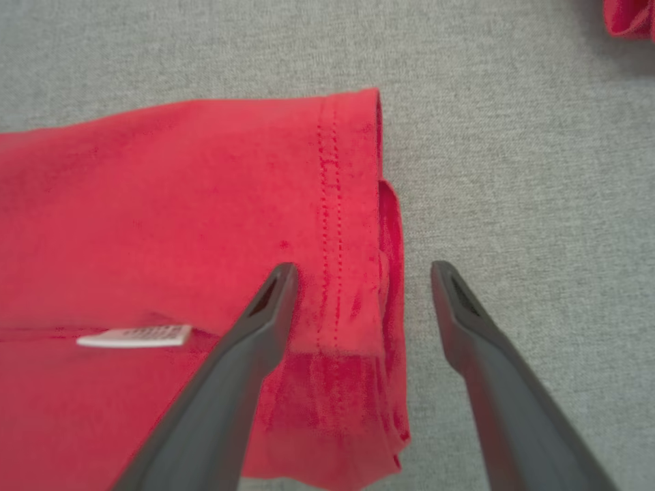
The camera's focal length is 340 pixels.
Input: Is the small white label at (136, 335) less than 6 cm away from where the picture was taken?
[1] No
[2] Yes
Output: 1
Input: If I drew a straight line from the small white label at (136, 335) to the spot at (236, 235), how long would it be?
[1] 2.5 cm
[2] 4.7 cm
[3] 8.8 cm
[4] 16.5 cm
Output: 2
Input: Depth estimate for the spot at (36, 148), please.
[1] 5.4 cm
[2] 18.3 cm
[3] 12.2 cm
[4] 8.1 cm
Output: 3
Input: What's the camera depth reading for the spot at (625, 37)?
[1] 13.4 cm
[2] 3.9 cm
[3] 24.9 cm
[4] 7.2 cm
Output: 1
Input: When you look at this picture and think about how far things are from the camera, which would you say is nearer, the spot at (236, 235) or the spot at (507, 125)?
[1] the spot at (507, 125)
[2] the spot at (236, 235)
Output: 2
